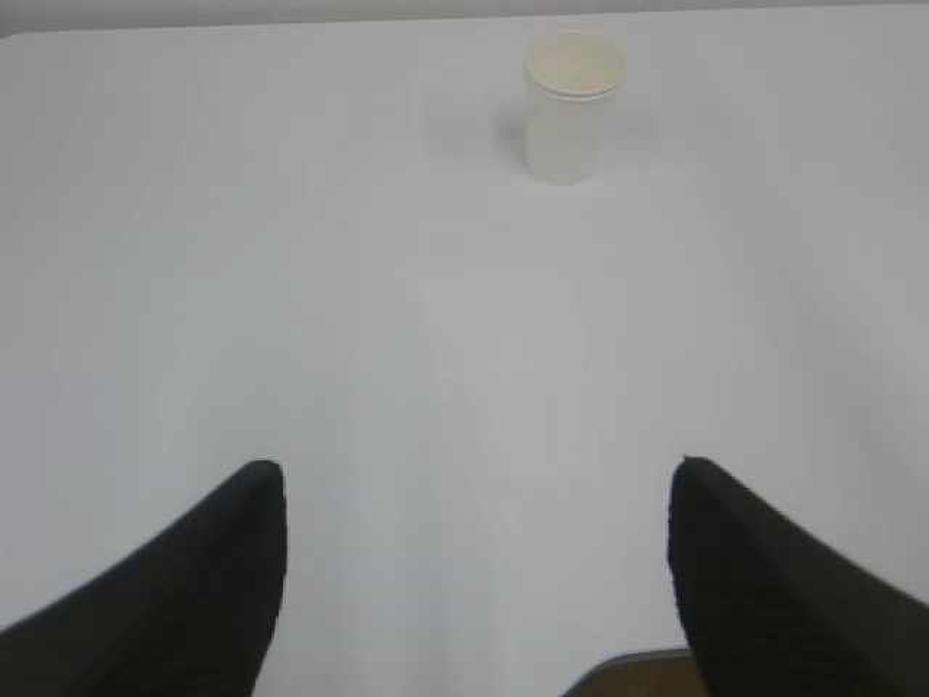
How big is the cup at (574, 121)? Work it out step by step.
True size ≈ 10.3 cm
Endpoints: (574, 32), (574, 183)
Size in pixels = 183 - 32 = 151 px
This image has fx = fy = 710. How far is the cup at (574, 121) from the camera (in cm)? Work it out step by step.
Depth = focal length * true size / size in pixels = 710 * 10.3 / 151 = 48.4 cm
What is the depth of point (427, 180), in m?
0.531
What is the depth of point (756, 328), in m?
0.446
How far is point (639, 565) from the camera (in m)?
0.352
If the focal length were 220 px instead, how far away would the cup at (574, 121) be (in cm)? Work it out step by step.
Depth = focal length * true size / size in pixels = 220 * 10.3 / 151 = 15.0 cm
